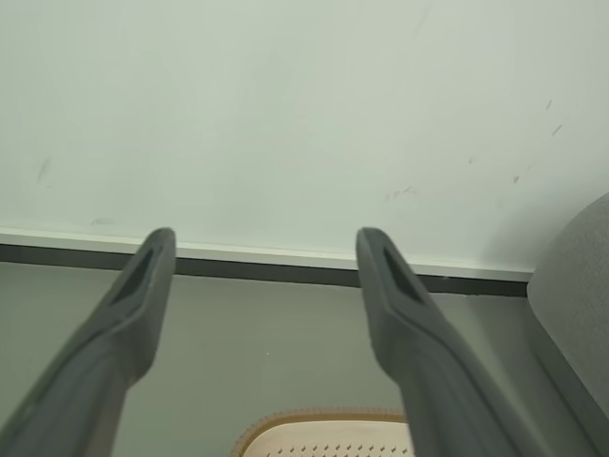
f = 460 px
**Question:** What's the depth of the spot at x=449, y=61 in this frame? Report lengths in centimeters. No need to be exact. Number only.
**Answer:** 65

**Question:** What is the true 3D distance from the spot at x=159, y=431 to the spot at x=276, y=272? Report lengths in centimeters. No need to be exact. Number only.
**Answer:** 34

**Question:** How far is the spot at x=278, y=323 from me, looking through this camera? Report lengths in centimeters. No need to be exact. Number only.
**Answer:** 75

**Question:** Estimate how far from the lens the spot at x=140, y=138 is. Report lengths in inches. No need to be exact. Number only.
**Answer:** 26

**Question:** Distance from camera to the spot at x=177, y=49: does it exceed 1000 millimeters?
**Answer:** no

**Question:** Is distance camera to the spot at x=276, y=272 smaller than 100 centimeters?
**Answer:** yes

